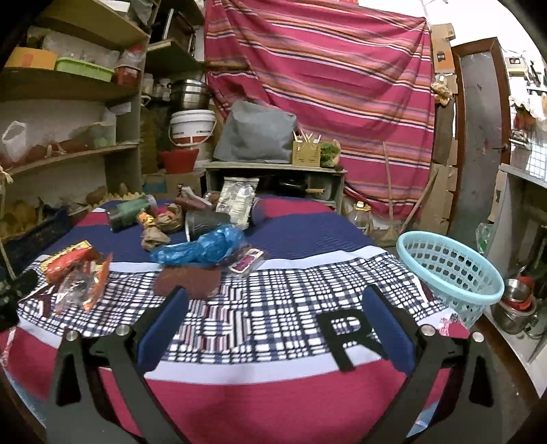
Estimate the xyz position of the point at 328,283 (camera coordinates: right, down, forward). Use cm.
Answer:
(6.9, 7.5, 25.3)

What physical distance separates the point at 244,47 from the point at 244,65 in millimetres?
161

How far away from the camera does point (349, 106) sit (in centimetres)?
127.4

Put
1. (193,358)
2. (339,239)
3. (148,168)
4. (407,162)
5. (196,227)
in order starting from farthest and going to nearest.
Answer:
(407,162), (148,168), (339,239), (196,227), (193,358)

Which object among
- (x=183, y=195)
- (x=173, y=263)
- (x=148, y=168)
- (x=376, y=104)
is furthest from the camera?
(x=376, y=104)

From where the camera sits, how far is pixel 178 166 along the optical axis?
100.3 cm

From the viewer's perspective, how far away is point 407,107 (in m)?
1.268

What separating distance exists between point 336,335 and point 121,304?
0.249 meters

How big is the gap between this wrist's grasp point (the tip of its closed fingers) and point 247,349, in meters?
0.088

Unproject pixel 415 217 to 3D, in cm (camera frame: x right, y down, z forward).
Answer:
(127.1, -5.9, 158.3)

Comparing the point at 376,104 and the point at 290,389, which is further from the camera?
the point at 376,104

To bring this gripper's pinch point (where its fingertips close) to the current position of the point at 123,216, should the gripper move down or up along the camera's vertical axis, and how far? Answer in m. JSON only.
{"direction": "up", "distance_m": 0.055}

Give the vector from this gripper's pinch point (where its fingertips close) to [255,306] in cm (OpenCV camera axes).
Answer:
(-2.2, 5.4, 9.1)

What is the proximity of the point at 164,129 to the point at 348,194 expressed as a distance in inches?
54.65

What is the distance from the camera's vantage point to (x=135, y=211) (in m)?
0.408

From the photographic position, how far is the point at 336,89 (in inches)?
48.37

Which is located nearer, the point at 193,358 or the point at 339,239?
the point at 193,358

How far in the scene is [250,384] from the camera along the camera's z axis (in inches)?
5.10

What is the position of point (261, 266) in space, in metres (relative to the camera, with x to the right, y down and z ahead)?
(-0.018, 0.061, 0.299)

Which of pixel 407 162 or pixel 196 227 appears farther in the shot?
pixel 407 162

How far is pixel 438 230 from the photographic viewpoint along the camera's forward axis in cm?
147.4

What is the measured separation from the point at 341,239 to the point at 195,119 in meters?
1.135

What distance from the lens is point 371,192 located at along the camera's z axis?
1503 millimetres

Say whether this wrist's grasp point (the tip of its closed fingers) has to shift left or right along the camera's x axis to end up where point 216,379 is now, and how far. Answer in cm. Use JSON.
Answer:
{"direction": "left", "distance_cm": 4.7}

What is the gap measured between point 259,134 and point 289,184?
32.2cm

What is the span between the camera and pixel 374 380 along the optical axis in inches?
4.93

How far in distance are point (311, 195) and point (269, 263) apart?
914 mm
